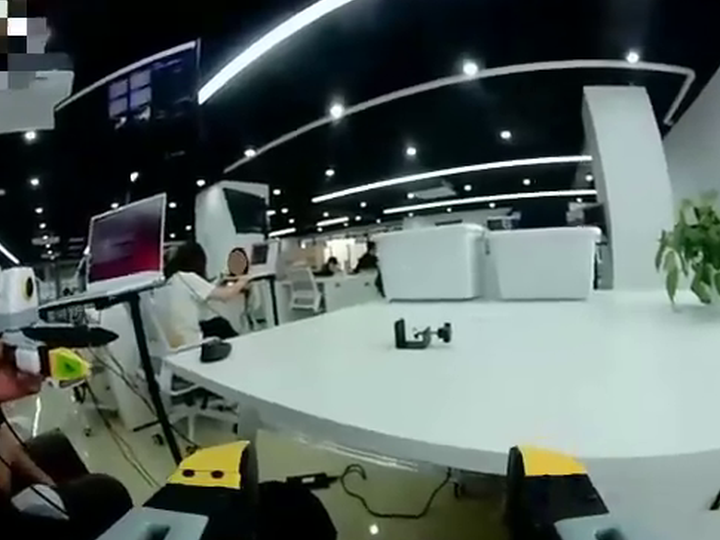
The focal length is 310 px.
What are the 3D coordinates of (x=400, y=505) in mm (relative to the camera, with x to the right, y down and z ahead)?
(138, 888, 934)

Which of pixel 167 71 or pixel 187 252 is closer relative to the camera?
pixel 167 71

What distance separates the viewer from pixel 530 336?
53.7cm

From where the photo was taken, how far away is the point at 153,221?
758mm

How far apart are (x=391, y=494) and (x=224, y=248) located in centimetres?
440.0

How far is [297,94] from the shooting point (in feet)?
10.426

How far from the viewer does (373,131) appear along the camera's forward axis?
4.331 metres

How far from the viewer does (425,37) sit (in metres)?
2.264

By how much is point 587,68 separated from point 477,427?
147.35 inches

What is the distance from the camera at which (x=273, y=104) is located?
331.8 centimetres

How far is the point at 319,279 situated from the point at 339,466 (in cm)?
262.1

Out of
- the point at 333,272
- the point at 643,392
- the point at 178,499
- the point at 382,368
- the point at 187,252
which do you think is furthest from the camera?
the point at 333,272

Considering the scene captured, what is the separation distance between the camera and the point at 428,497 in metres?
0.951

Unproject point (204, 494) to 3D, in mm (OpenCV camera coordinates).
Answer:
(-46, 62, 64)

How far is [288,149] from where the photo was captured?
181.80 inches

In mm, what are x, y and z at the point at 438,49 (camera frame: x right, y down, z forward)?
(705, -2165, 2417)

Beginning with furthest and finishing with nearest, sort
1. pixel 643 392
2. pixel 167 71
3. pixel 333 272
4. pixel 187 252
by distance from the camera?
pixel 333 272
pixel 187 252
pixel 167 71
pixel 643 392

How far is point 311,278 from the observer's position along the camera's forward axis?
3.574 metres

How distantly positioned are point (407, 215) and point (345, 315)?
4.466m

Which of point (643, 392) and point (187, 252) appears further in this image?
point (187, 252)

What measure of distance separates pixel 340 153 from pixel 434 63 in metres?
2.520

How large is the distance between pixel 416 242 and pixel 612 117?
9.122ft

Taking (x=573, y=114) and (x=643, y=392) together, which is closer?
(x=643, y=392)
